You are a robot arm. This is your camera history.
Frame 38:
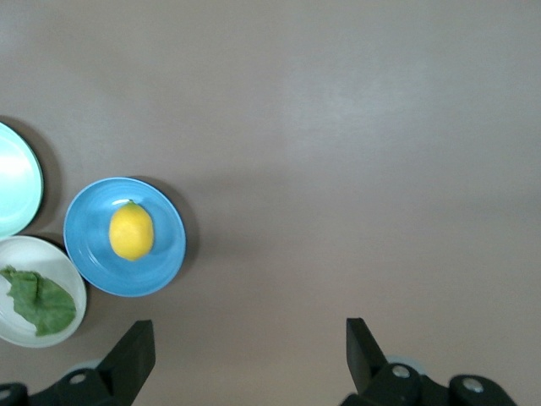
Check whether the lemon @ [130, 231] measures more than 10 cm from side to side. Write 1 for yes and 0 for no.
0
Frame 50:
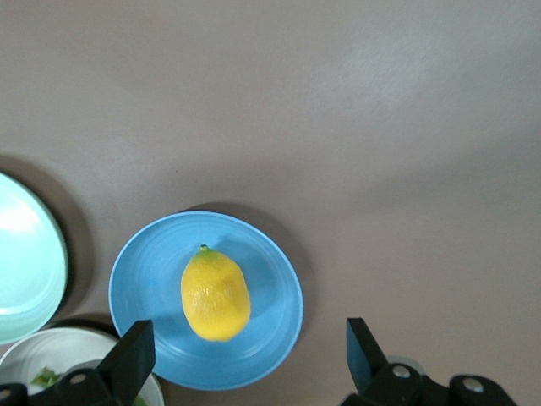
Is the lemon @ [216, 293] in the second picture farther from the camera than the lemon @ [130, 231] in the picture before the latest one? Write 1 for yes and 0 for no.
0
